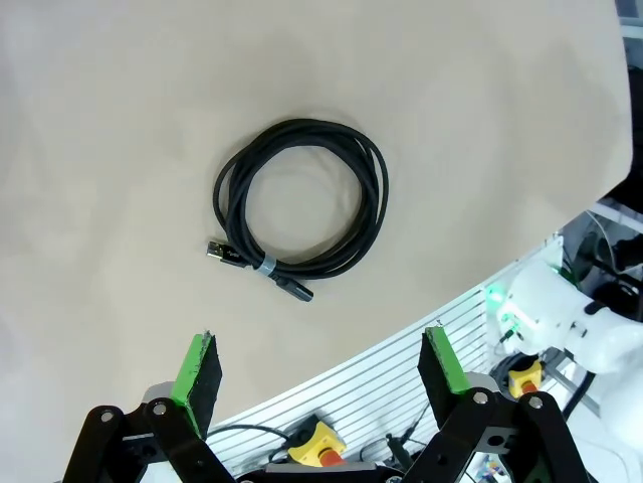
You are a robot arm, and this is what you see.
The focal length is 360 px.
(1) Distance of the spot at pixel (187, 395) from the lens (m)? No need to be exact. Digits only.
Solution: 0.10
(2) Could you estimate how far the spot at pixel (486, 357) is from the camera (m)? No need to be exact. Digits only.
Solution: 0.71
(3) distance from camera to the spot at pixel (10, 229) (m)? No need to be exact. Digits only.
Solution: 0.21
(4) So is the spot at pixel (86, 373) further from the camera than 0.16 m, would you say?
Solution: yes
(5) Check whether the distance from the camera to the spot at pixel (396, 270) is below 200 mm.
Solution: no
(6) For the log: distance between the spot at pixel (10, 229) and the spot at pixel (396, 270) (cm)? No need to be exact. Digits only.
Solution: 35
